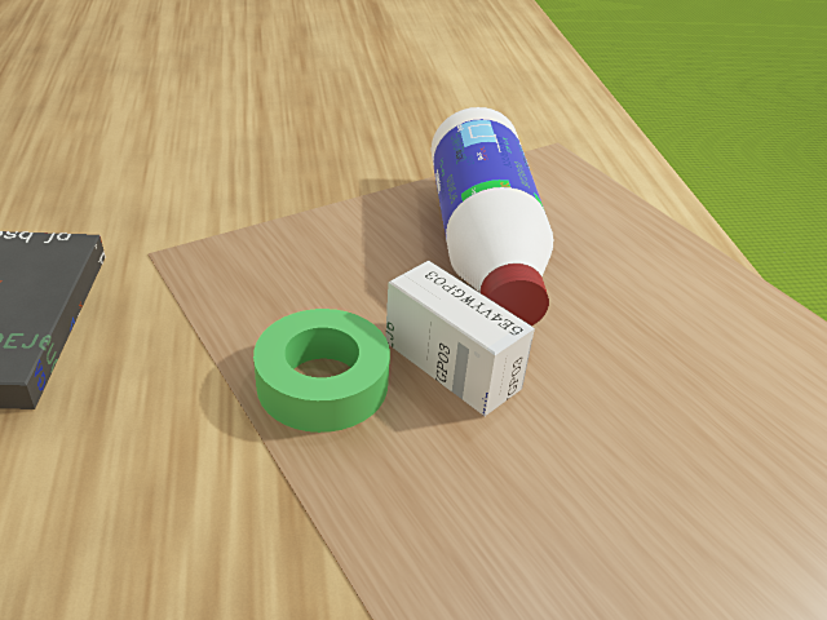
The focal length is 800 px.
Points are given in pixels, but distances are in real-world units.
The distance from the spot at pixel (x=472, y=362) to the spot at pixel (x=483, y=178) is 4.4 inches.
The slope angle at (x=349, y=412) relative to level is 90°.
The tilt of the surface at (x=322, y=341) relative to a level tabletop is 90°.
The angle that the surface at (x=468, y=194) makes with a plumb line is 50°.
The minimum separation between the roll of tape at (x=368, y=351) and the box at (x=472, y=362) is 0.4 inches.
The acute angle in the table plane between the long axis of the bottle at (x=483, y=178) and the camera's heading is 7°.
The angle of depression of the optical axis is 39°.
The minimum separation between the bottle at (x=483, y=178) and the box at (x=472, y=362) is 0.2 inches.
